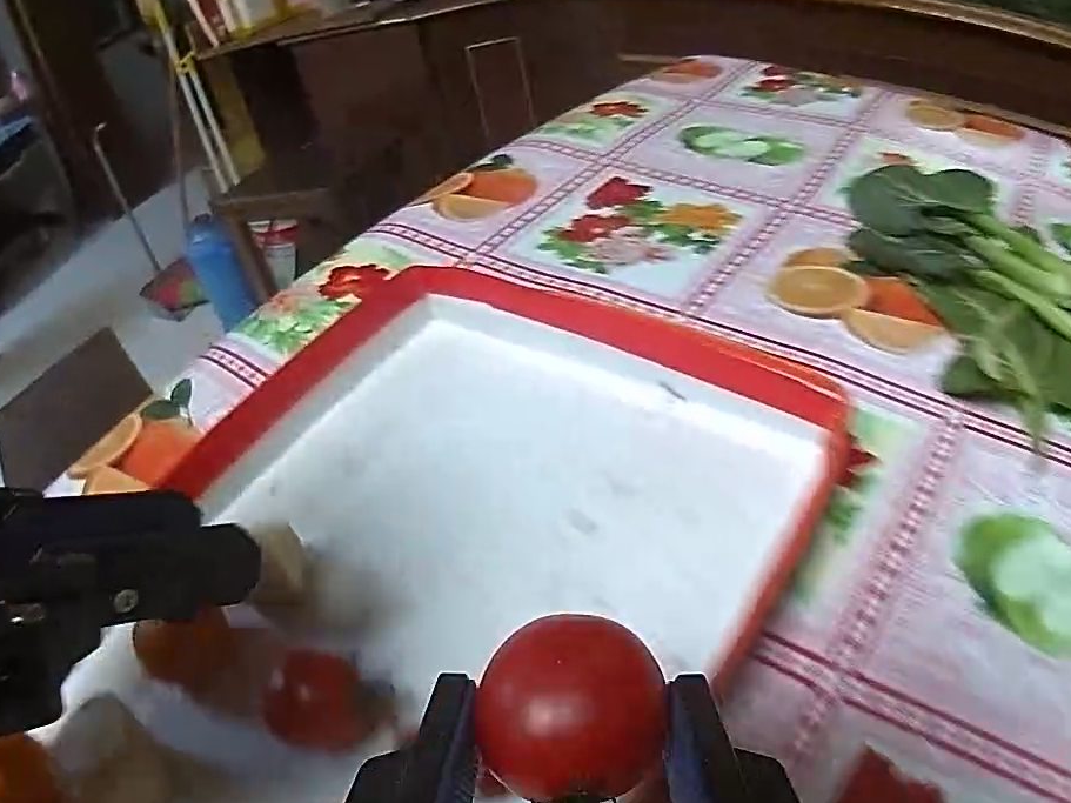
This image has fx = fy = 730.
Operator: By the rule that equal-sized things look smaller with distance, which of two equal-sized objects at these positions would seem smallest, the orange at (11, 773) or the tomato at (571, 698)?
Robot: The orange.
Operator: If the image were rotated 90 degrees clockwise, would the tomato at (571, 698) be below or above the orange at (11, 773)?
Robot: Below.
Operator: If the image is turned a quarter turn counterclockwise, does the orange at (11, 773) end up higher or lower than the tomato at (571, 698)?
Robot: Lower.
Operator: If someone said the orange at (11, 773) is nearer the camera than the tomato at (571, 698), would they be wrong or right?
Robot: Wrong.
